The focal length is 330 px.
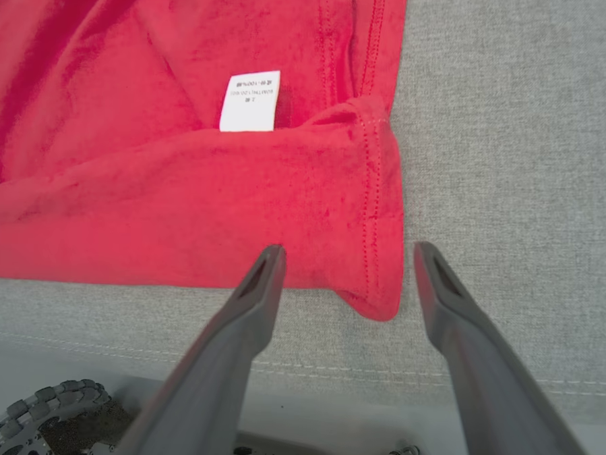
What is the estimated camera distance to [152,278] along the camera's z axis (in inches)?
7.42

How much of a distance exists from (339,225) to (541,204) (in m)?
0.09

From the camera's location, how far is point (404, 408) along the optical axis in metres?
0.16

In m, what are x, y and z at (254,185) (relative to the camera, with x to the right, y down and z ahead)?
(-0.022, -0.019, 0.156)

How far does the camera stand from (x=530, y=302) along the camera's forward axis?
0.442ft

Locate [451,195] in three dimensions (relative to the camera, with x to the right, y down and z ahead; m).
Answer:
(0.069, -0.015, 0.148)

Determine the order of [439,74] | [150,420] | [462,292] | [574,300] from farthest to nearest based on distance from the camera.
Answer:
[439,74] → [574,300] → [462,292] → [150,420]

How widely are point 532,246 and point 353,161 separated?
0.284 ft

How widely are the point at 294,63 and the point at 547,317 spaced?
171 mm

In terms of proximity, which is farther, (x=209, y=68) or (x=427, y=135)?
(x=209, y=68)

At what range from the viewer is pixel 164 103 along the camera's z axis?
0.20m

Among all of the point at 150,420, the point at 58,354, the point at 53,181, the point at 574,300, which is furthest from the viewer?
the point at 58,354

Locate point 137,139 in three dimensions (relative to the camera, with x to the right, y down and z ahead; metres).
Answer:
(-0.098, -0.052, 0.207)

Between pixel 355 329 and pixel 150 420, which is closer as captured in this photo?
pixel 150 420

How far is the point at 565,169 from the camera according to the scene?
133mm

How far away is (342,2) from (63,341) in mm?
264

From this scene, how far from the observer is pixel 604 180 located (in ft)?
0.42

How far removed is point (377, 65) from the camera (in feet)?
0.54

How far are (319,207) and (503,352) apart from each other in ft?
0.31

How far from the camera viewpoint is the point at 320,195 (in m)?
0.14

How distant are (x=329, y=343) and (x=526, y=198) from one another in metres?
0.12

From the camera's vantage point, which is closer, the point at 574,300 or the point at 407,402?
the point at 574,300

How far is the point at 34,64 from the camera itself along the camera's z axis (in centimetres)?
23.2
